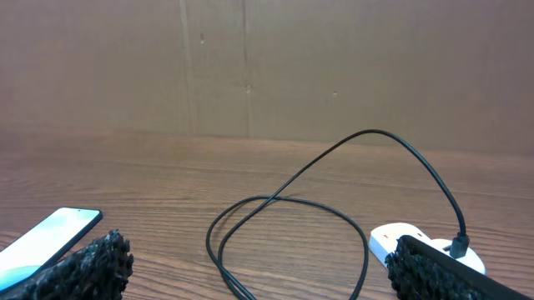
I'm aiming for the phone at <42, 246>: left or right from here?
left

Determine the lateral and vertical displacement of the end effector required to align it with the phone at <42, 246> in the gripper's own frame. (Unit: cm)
28.6 cm to the left / 18.5 cm down

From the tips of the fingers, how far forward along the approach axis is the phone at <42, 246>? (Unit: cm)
18.7 cm

